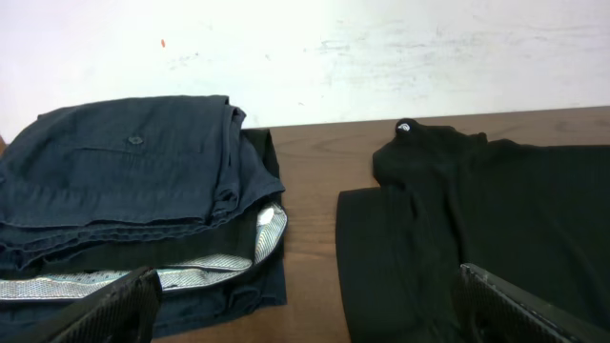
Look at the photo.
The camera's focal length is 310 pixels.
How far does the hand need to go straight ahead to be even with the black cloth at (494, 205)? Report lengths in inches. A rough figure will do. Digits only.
10
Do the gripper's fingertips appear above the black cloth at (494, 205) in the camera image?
no
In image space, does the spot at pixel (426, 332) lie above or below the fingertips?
below
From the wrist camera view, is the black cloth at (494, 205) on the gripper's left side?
no
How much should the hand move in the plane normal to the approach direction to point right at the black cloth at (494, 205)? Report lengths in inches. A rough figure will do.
9 to the right, then 5 down
